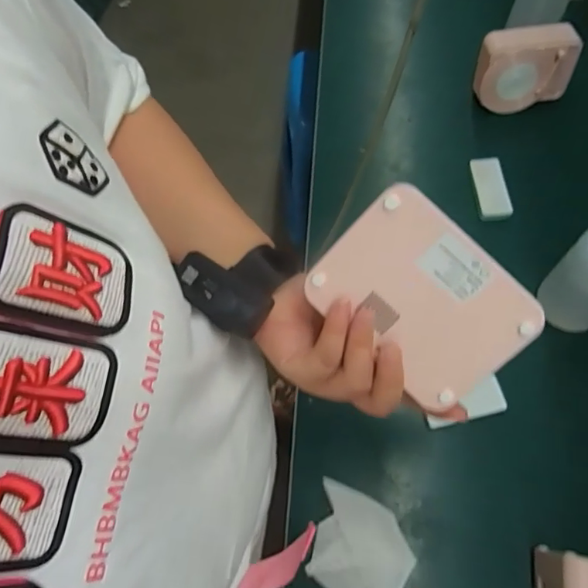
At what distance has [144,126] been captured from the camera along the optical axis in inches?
14.65

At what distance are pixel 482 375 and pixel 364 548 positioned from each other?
0.307 metres

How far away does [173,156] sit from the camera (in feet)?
1.232

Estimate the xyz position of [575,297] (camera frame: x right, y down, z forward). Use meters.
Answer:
(0.303, 0.003, 0.539)

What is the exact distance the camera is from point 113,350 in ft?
0.656

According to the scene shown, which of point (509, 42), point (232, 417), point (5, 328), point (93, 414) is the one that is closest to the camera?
point (5, 328)

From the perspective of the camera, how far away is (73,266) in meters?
0.188

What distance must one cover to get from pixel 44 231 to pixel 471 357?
252 mm

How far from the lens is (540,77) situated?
67.9cm

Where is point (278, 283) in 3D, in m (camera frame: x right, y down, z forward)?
(-0.011, -0.008, 0.365)

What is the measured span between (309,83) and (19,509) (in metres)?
1.152

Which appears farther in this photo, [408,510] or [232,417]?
[408,510]

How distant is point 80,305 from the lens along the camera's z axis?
0.621 feet

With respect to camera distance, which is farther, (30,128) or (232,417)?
(232,417)

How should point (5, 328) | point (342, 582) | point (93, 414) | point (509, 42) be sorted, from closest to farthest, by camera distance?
point (5, 328) → point (93, 414) → point (342, 582) → point (509, 42)

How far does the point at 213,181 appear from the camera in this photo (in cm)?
39.0

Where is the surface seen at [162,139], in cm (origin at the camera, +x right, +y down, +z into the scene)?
(-9.9, -11.8, 37.9)

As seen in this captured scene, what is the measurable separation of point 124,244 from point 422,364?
20.6 cm

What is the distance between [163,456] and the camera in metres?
0.232

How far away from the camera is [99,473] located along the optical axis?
19.9 cm

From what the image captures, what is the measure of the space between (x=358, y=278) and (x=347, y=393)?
0.255 ft

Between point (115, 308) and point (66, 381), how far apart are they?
0.109 feet
